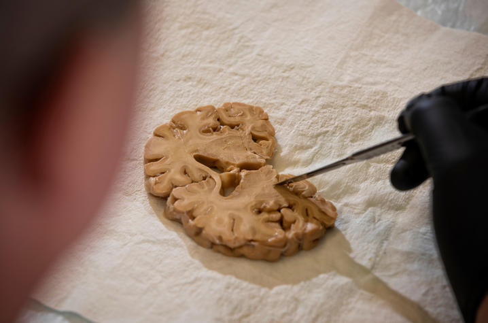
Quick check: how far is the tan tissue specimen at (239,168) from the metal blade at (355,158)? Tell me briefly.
Around 8.4 cm.
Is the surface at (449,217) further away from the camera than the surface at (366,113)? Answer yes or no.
no
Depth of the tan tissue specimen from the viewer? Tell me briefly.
I'd say 43.3 cm.
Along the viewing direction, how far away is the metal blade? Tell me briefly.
That's 38.2 cm.
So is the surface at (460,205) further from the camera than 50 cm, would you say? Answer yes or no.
no
